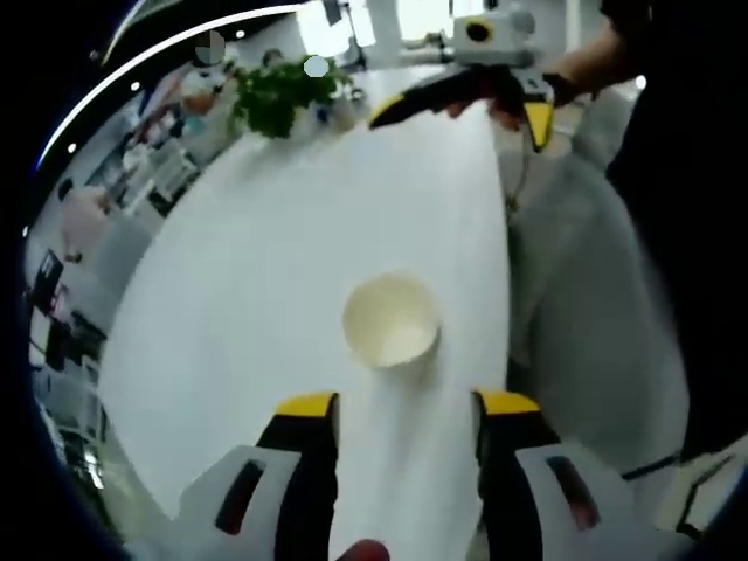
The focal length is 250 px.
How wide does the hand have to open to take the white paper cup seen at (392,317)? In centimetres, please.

Around 7.0 cm.

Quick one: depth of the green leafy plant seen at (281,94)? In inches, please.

Around 17.5 in.

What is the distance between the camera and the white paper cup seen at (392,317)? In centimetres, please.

Around 18.9 cm.

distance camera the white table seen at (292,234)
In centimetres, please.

Around 41.6 cm.

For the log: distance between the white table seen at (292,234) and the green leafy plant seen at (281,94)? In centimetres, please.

Around 42.4 cm.

